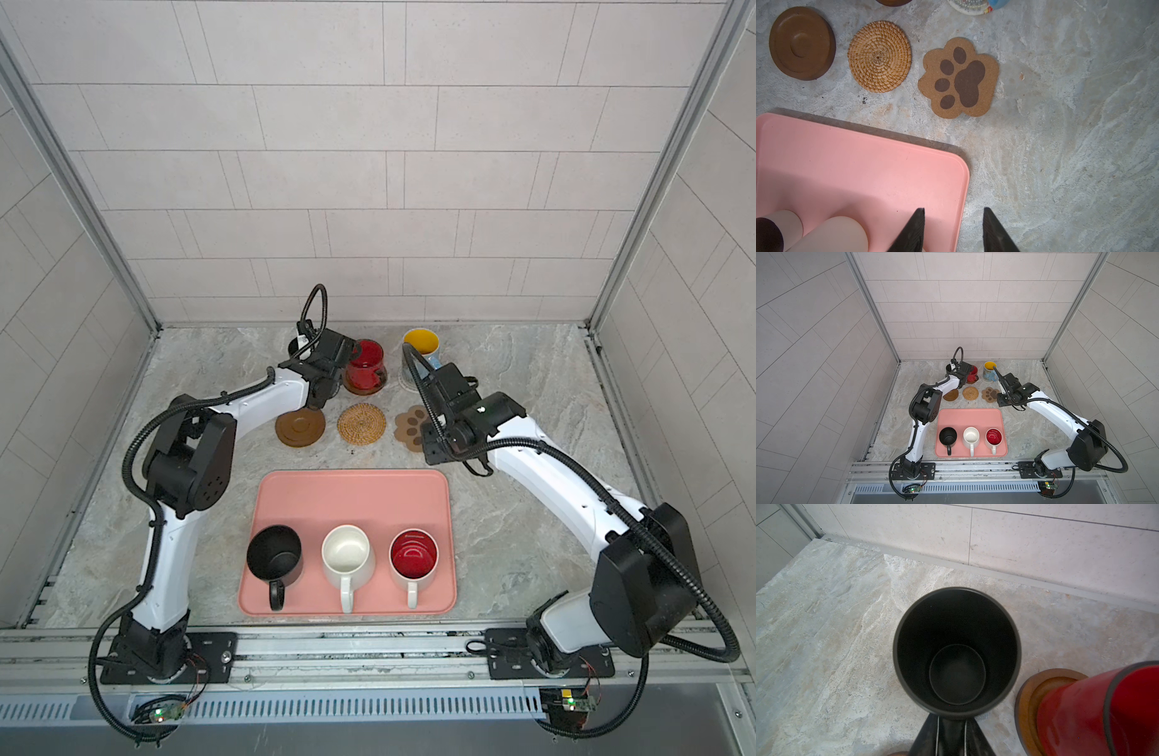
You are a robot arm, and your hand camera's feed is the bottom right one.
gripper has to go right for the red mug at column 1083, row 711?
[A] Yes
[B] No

[A]

